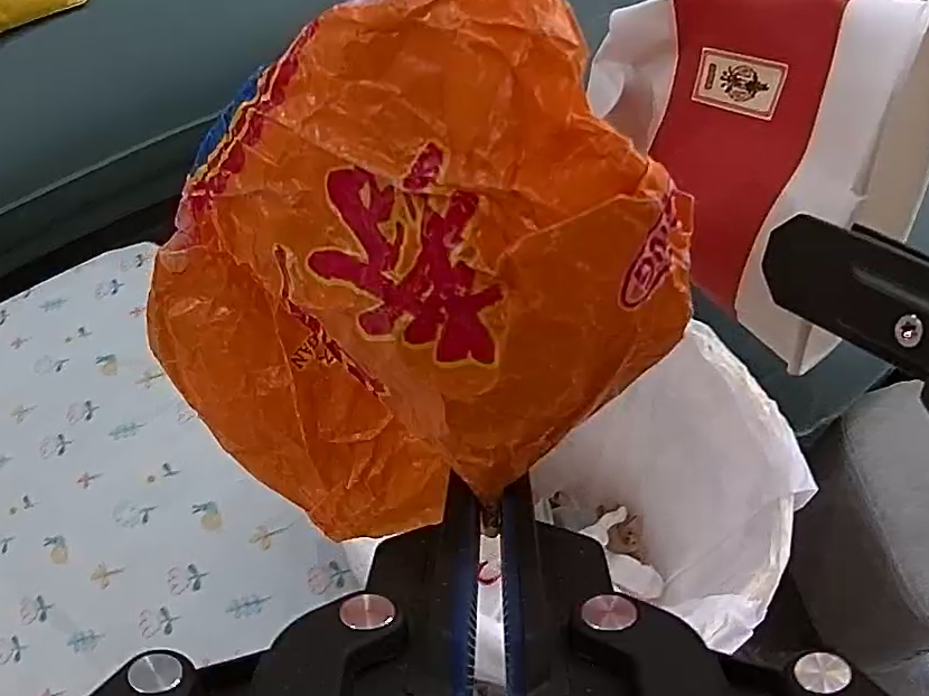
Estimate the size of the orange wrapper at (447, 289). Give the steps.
Real size ~ 7.3 cm
Edge pixels: (273, 66), (563, 437)
Size in the image = sqrt((563 - 273)**2 + (437 - 66)**2) = 471 px
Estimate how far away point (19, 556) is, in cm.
31.2
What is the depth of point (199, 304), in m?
0.115
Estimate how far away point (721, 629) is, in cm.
29.5
